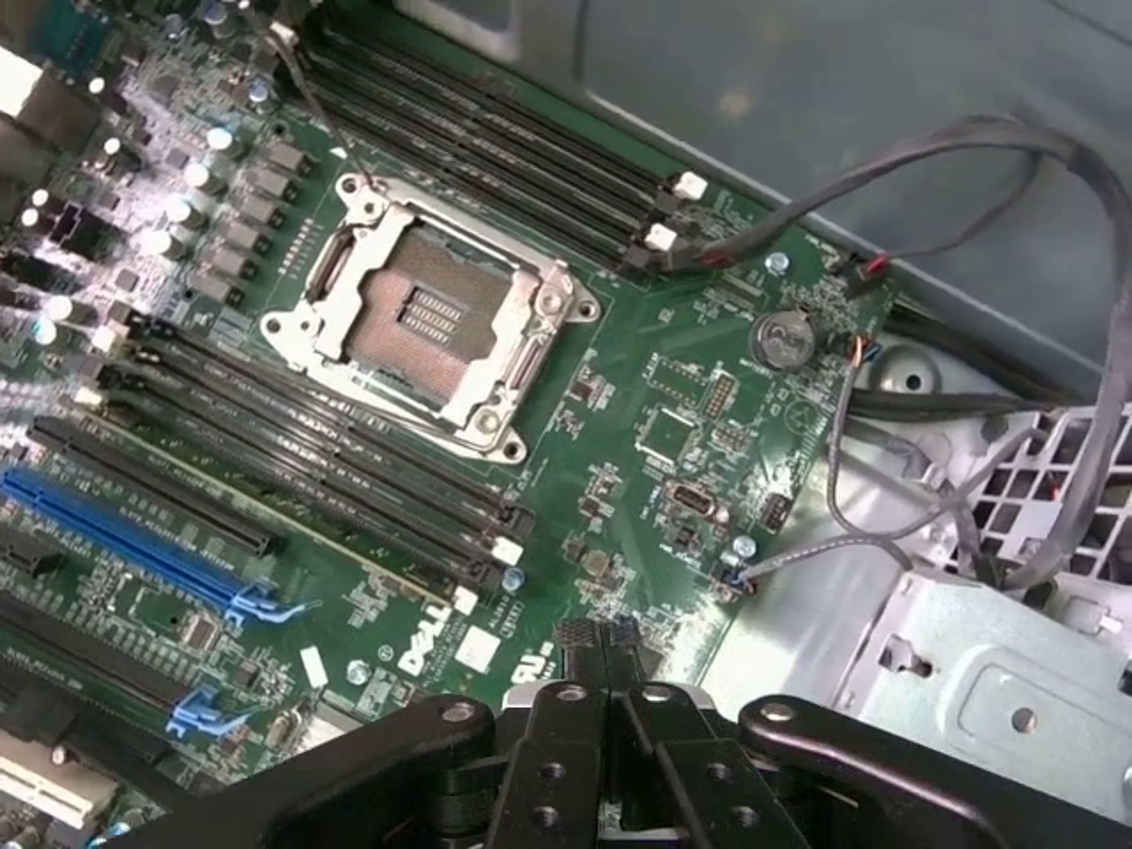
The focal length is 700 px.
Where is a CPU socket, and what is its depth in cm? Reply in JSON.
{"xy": [430, 317], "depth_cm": 24.3}
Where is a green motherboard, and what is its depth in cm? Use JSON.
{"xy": [669, 443], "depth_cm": 24.6}
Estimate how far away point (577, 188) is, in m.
0.25
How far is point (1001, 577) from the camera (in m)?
0.19
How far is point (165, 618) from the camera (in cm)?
24.0
